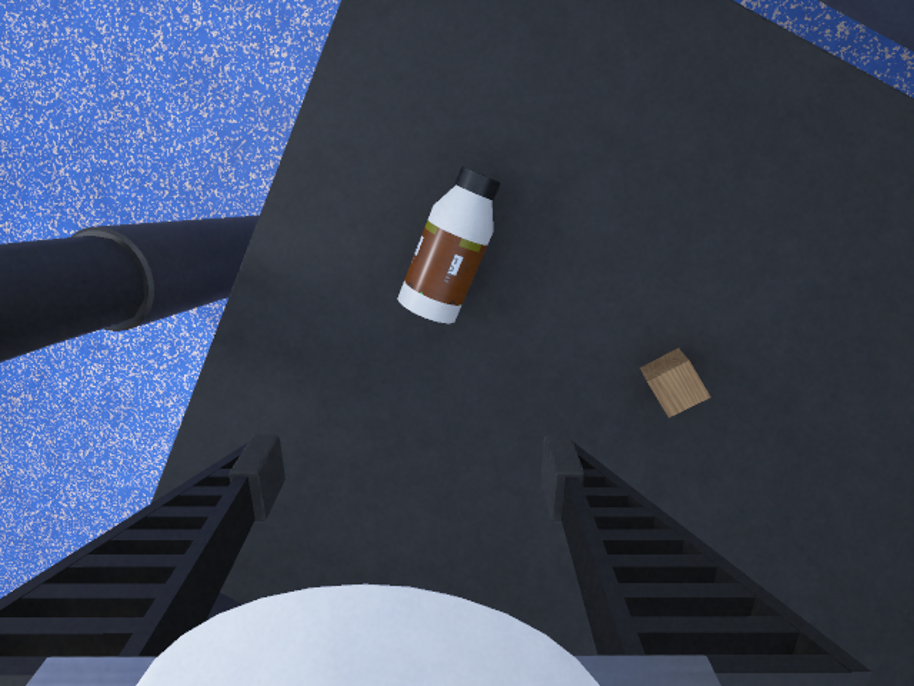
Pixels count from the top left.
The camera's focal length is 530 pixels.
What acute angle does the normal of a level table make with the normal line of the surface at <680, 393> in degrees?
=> about 0 deg
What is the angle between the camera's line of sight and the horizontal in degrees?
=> about 72 deg
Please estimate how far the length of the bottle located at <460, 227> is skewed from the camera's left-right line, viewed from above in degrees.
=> about 67 deg
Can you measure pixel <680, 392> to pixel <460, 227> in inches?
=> about 7.8in
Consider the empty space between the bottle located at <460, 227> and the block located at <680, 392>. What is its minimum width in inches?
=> about 5.8in
